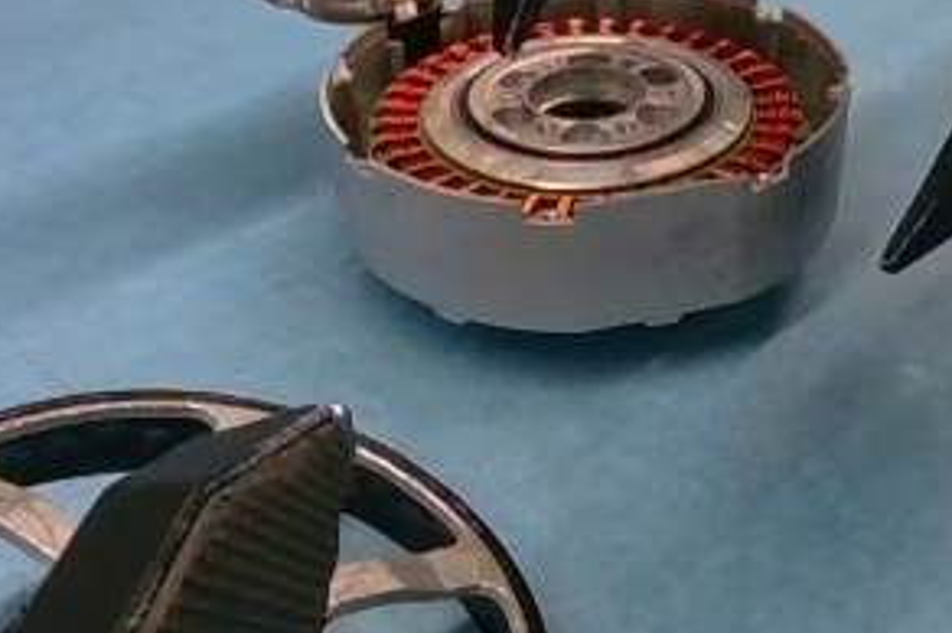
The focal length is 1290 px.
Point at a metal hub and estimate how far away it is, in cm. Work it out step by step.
Location: (581, 115)
Opposite edges: (422, 114), (751, 114)
Apparent size = 751 - 422 = 329 px
True size ≈ 6.0 cm
Depth = focal length * true size / apparent size = 1290 * 6.0 / 329 = 23.5 cm
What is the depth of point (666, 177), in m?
0.216
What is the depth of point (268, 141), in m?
0.277
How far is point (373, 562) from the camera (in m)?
0.165
